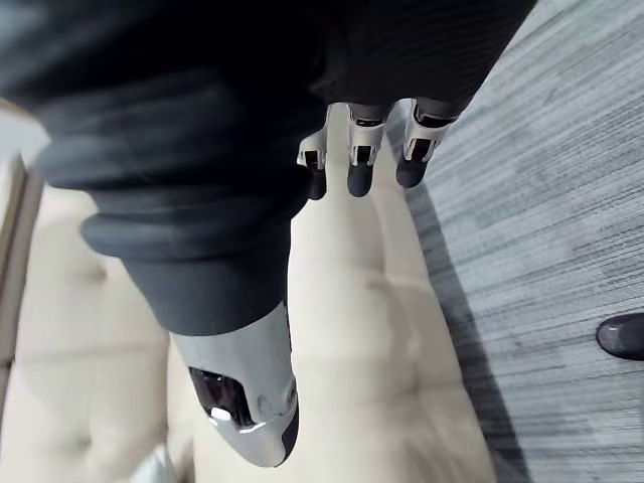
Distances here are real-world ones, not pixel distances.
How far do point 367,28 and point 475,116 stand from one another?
0.792m

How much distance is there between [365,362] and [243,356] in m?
0.441

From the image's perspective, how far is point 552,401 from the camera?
1.723 feet

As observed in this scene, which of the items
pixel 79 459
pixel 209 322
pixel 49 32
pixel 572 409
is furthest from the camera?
pixel 79 459

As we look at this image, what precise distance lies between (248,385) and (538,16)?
0.945 meters

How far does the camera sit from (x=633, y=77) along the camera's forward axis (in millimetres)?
516

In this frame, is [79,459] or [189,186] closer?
[189,186]

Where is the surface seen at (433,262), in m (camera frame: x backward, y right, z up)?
(-0.704, 0.277, -0.019)

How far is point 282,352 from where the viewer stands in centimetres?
7.4

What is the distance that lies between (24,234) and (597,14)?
1.470 metres

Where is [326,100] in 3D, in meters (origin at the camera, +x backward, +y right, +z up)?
(-0.072, 0.003, 0.037)

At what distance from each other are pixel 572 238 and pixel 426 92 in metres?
0.631

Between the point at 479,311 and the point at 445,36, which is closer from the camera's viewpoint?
the point at 445,36

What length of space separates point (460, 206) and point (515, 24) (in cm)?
68.7

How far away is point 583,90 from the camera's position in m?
0.567

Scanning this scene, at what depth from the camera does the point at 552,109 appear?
598 millimetres

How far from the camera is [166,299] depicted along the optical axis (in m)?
0.063

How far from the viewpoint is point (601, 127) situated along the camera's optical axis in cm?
53.8

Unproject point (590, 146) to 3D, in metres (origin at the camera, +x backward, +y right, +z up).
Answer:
(-0.545, 0.502, 0.196)

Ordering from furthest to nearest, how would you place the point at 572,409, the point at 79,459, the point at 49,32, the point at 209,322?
the point at 79,459 > the point at 572,409 > the point at 209,322 > the point at 49,32

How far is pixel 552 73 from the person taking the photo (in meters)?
0.609

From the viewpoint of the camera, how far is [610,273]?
500mm
